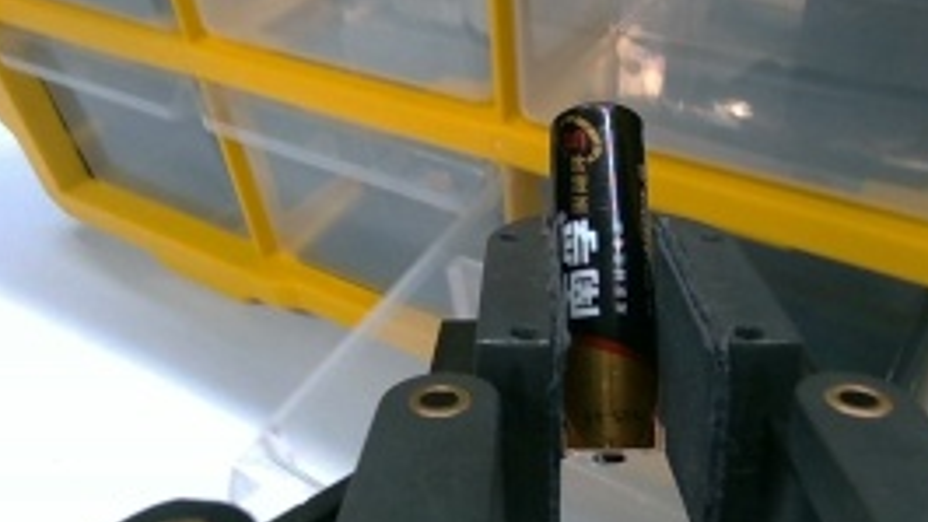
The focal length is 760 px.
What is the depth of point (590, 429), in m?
0.084
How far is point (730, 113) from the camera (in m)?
0.174
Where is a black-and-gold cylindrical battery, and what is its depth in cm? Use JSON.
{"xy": [600, 215], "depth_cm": 8.8}
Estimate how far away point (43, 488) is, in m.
0.259
